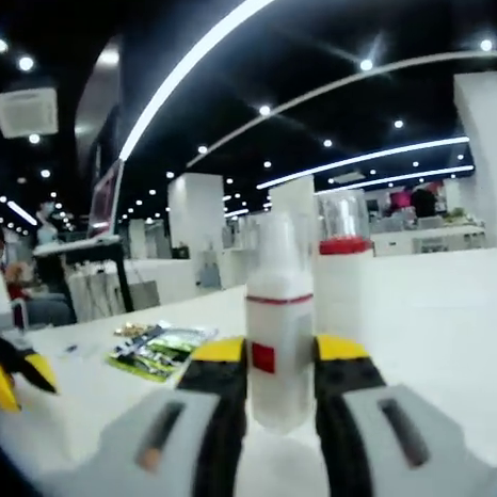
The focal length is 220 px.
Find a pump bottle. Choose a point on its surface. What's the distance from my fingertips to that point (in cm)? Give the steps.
Where the fingertips would meet: at (299, 330), depth ≈ 12.8 cm
Pump bottle: at (279, 337), depth ≈ 8.8 cm
Forward = object depth − fingertip depth = 8.8 − 12.8 = -4.0 cm
Right of the fingertips ≈ -1.2 cm
Down from the fingertips ≈ -1.4 cm
Straight-line distance = √(forward² + right² + down²) = √((-4.0)² + (-1.2)² + (-1.4)²) = 4.4 cm
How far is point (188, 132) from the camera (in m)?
3.19
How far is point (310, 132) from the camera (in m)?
3.75
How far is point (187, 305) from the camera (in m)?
0.49
